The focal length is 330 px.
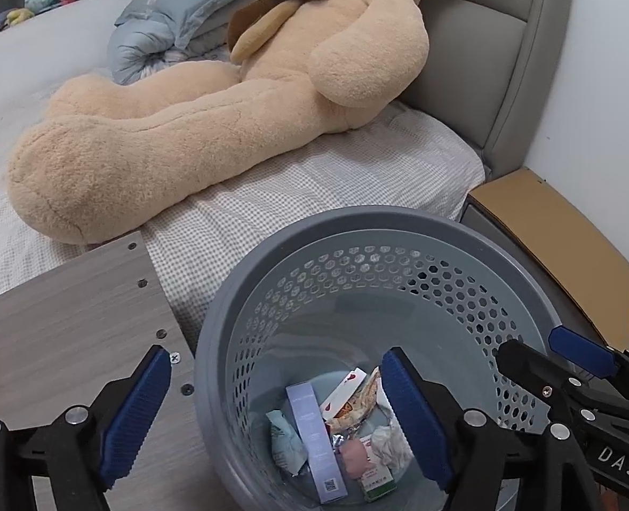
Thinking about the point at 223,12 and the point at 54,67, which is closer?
the point at 223,12

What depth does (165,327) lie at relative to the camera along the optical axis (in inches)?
8.11

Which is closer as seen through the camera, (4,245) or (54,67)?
(4,245)

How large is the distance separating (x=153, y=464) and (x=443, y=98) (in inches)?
35.02

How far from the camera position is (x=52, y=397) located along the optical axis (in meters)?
0.152

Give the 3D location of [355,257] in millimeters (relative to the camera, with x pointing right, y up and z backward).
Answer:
(36, -2, -292)

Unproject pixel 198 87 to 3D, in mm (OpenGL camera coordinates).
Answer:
(-235, 357, -591)

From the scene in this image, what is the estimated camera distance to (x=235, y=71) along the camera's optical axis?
26.63 inches

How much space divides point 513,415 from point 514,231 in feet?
1.505

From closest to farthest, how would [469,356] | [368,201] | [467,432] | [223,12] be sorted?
[467,432]
[469,356]
[368,201]
[223,12]

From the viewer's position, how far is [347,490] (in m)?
0.304

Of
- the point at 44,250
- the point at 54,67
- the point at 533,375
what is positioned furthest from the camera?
the point at 54,67

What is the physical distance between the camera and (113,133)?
1.053ft

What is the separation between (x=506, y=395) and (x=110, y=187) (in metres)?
0.456

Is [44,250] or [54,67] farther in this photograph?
[54,67]

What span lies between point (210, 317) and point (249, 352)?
6.4cm

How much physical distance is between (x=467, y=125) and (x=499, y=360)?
75.3 centimetres

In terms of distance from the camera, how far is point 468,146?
69.3 centimetres

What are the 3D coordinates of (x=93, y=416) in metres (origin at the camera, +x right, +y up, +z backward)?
(-0.056, -0.042, -0.063)

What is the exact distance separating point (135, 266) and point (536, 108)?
933 millimetres

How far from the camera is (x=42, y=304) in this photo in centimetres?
19.9

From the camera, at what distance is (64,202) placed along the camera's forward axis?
273 millimetres

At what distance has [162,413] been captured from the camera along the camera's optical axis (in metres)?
0.165
